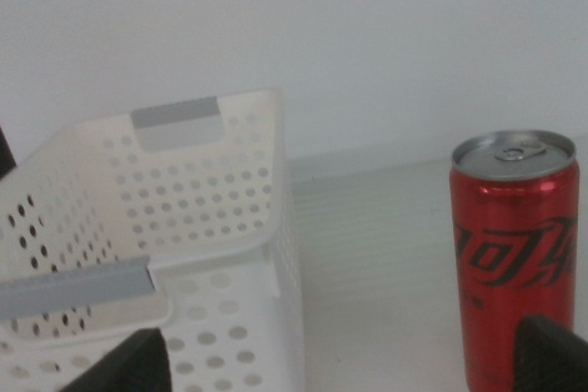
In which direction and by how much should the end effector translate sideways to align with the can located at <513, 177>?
Right: 7.5 centimetres
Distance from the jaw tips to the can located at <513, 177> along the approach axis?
Roughly 13.1 centimetres
